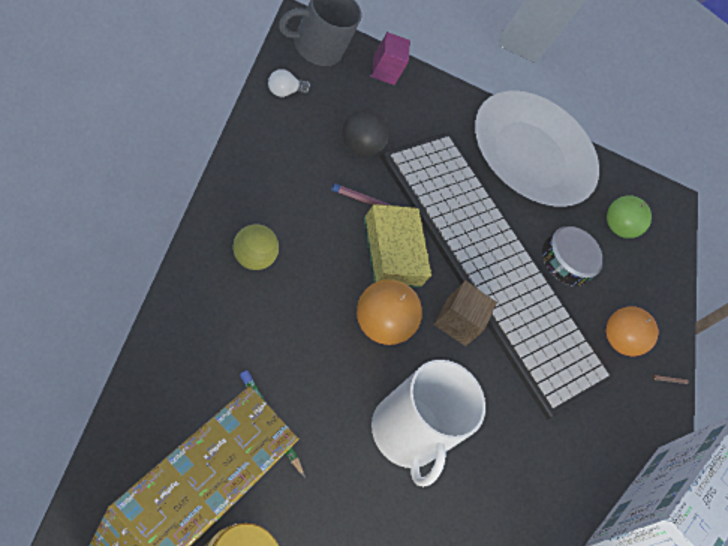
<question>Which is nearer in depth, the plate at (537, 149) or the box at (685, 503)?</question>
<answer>The closer one is the box.</answer>
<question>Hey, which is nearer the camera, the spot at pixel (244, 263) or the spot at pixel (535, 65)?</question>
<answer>I'd say the spot at pixel (244, 263).</answer>
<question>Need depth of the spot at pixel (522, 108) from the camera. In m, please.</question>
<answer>1.38 meters, roughly.</answer>
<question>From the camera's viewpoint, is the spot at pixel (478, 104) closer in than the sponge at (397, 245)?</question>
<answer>No</answer>
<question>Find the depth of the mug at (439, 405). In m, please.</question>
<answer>That's 1.04 meters.</answer>
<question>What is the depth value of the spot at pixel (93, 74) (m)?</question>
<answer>1.90 meters or so.</answer>
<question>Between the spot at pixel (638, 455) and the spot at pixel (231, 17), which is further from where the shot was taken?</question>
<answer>That would be the spot at pixel (231, 17).</answer>
